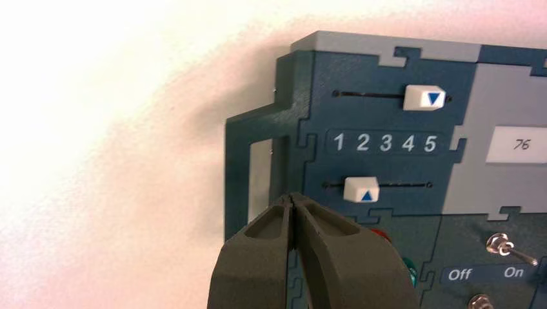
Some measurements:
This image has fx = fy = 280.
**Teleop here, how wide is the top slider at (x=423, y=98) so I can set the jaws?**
1.4 centimetres

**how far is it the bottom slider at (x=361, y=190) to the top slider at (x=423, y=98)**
6.0 centimetres

